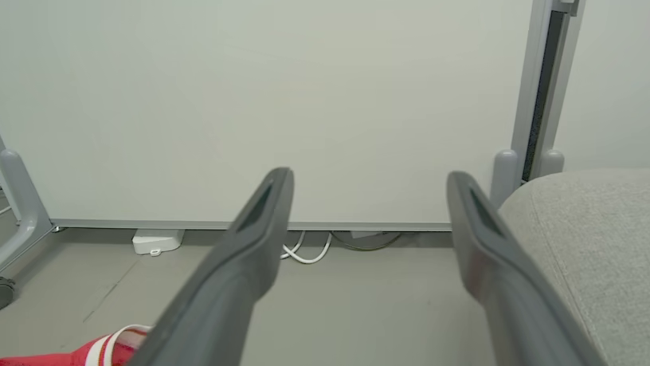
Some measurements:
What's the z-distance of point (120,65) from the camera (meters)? 0.684
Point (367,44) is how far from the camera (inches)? 23.6
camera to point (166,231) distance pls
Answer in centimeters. 89.2
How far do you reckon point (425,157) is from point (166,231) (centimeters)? 57.8
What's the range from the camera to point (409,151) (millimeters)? 683
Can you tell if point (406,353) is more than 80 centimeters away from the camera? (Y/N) N
